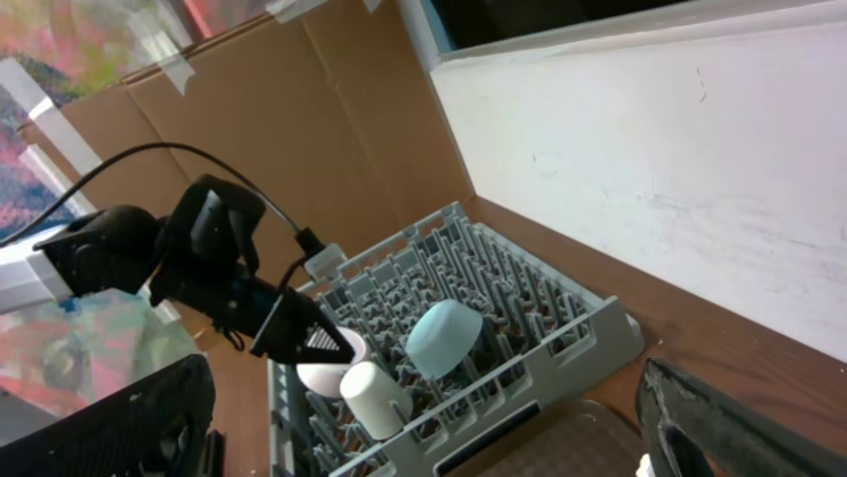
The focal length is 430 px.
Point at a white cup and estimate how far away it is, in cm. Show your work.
Pixel: (372, 390)
Edges: (355, 416), (395, 382)
Size in the image = sqrt((395 - 355)^2 + (416 - 382)^2) = 52 px
Real size ≈ 6.6 cm
Distance from the camera = focal length * real size / size in the image = 430 * 6.6 / 52 = 54.6 cm
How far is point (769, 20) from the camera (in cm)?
36.4
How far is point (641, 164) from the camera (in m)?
0.578
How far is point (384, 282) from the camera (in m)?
0.924
